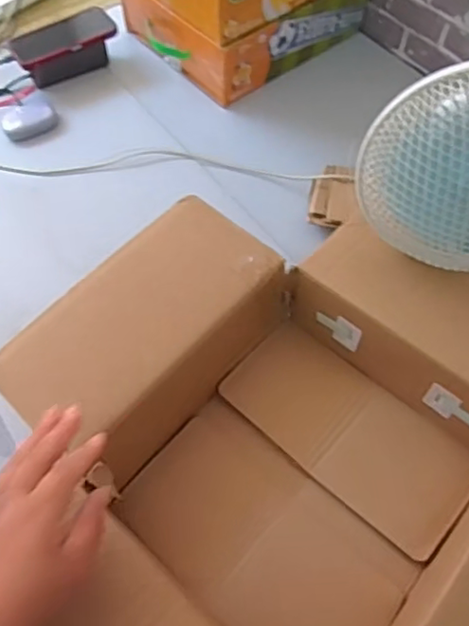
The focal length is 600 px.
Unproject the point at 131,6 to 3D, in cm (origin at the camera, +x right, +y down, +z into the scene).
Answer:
(-17.0, -50.0, 94.7)

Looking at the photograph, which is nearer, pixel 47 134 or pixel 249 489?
pixel 249 489

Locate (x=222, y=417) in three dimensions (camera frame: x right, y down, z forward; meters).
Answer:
(-0.015, 0.111, 0.643)

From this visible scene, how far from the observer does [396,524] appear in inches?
23.42

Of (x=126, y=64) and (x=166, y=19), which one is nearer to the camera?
(x=166, y=19)

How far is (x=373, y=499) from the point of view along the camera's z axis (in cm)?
60.8

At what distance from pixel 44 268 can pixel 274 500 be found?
1.387 ft

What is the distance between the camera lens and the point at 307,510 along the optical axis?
0.60m

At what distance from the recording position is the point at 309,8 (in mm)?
895

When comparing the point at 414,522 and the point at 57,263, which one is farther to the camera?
the point at 57,263

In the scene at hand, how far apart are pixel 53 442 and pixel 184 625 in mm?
166

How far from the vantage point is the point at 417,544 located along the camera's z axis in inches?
22.97

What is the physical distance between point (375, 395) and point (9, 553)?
0.41 metres

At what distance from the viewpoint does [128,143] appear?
877mm

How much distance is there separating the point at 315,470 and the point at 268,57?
61.4cm

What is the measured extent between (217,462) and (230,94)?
566mm

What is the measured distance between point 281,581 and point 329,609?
4.7cm

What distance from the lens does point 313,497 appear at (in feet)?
1.99

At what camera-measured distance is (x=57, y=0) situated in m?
1.07

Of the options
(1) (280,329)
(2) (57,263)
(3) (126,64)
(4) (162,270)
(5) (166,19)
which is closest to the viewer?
(4) (162,270)

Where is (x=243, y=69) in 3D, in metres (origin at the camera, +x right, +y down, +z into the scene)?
(0.011, -0.362, 0.880)

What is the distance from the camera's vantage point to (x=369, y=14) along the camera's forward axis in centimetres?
98.2

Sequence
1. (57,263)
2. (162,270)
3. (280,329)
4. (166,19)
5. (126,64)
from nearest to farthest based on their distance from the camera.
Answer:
(162,270) → (280,329) → (57,263) → (166,19) → (126,64)
